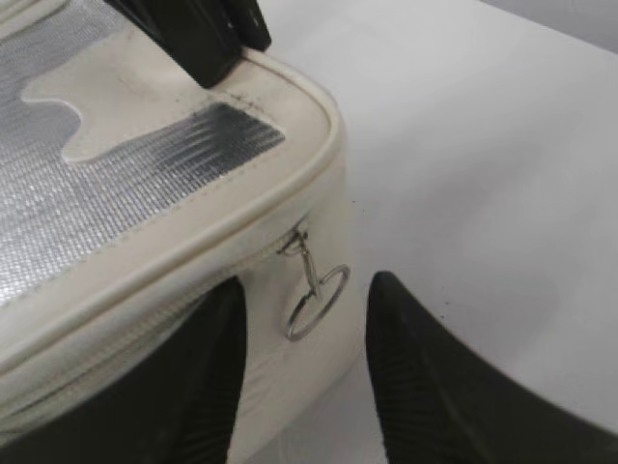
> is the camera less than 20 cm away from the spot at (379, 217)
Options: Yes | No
No
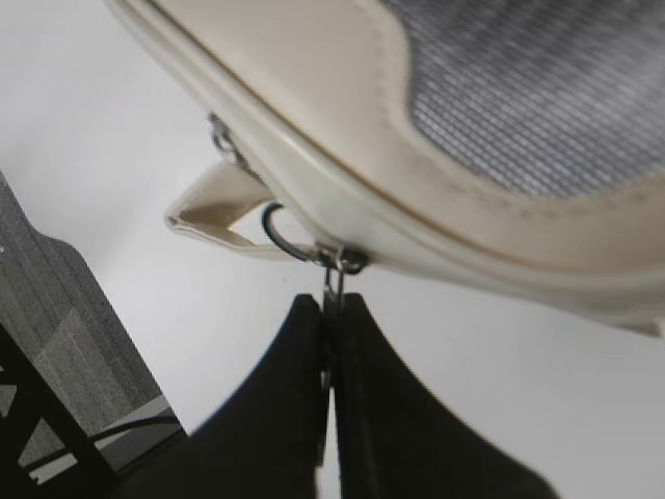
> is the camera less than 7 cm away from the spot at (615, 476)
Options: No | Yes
No
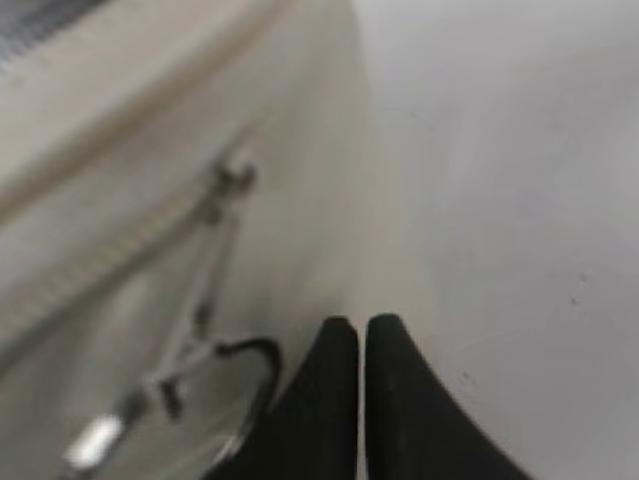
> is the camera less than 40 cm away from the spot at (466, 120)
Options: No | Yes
Yes
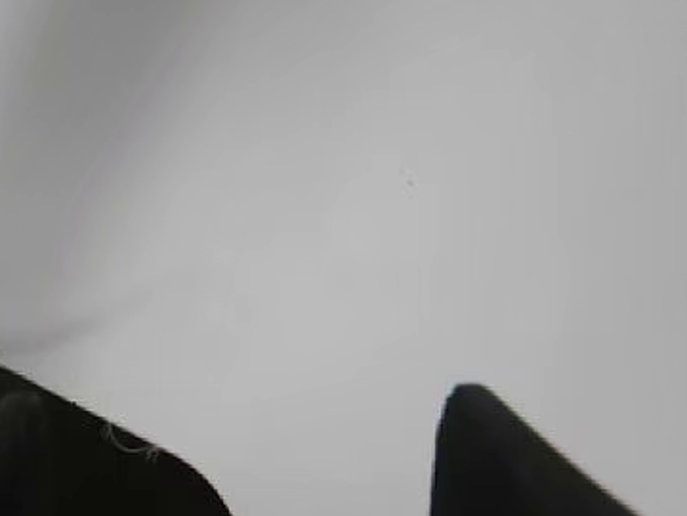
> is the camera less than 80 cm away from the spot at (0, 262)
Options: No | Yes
Yes
